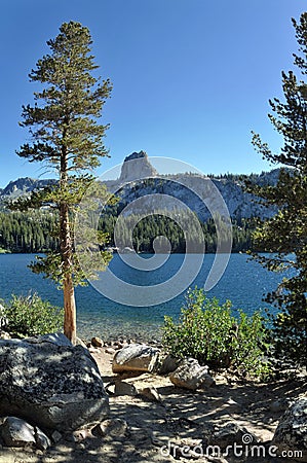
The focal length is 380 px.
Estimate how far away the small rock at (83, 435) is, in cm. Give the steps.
Endpoints: (73, 438), (90, 432)
True size ≈ 25.9 cm
Size in pixels = √((90 - 73)² + (438 - 432)²) = 18 px
Depth = focal length · true size / size in pixels = 380 · 25.9 / 18 = 546.8 cm
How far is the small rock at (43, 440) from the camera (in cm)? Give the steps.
Endpoints: (34, 429), (51, 445)
True size ≈ 30.0 cm
Size in pixels = √((51 - 34)² + (445 - 429)²) = 23 px
Depth = focal length · true size / size in pixels = 380 · 30.0 / 23 = 495.7 cm
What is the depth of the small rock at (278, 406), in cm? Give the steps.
Endpoints: (269, 405), (288, 405)
True size ≈ 34.9 cm
Size in pixels = 288 - 269 = 19 px
Depth = focal length · true size / size in pixels = 380 · 34.9 / 19 = 698.0 cm
